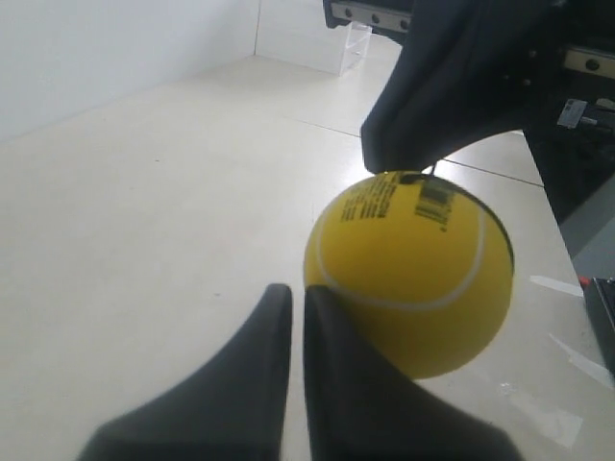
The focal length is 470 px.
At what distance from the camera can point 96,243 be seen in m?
0.444

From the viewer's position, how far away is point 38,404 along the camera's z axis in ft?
0.977

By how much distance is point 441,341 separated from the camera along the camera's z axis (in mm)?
117

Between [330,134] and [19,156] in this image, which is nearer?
[19,156]

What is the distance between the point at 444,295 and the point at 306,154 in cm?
59.8

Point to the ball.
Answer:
(413,289)

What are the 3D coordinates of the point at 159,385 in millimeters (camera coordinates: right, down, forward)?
(-99, 119, 322)

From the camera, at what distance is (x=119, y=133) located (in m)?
0.664

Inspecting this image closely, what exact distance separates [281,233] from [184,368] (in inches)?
7.85

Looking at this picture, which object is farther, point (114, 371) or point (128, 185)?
point (128, 185)

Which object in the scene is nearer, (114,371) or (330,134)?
(114,371)

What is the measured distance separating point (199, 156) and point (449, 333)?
1.851 feet

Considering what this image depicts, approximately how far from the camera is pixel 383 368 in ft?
0.256

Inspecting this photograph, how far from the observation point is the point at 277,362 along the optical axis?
0.082 m

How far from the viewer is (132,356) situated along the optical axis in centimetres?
33.9

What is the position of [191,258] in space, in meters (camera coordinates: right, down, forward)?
(-0.107, 0.047, 0.446)

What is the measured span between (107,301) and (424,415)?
1.210 feet

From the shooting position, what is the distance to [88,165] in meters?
0.572
